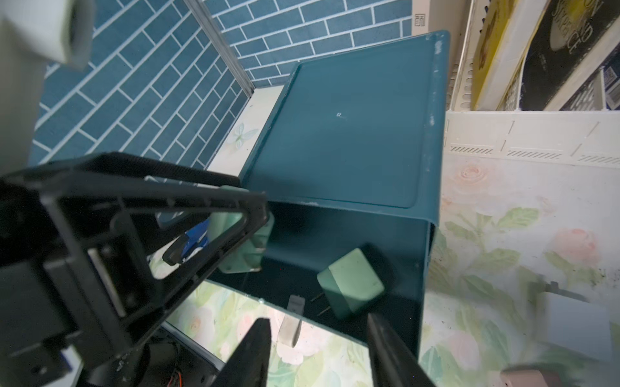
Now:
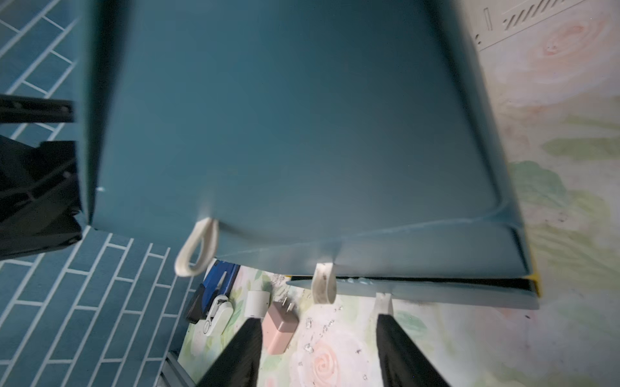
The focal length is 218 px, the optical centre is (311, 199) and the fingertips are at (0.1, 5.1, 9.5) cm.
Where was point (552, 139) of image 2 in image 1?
[449, 221]
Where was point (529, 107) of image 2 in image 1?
[446, 199]
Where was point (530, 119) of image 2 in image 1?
[444, 206]
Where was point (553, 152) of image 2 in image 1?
[447, 227]
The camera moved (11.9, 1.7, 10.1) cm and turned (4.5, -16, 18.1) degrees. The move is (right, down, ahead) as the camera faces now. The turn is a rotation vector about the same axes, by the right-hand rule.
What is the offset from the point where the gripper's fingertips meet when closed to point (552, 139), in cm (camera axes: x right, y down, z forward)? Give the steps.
In image 1: (449, 221)
Lens distortion: small, but non-square pixels can throw off triangulation
Estimated depth ≈ 17.3 cm
Right of the camera ≈ 19.2 cm
Down from the camera ≈ -4.5 cm
From the fingertips = (right, down, depth) - fingertips = (19.2, -4.5, 17.3) - (0.1, 5.1, 9.5) = (19.1, -9.6, 7.8) cm
Between the fingers? no
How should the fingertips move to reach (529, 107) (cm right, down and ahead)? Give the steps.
In image 1: (446, 199)
Lens distortion: small, but non-square pixels can throw off triangulation
Estimated depth ≈ 19.2 cm
Right of the camera ≈ 19.2 cm
Down from the camera ≈ -7.6 cm
From the fingertips = (right, down, depth) - fingertips = (19.2, -7.6, 19.2) - (0.1, 5.1, 9.5) = (19.1, -12.7, 9.7) cm
Between the fingers? no
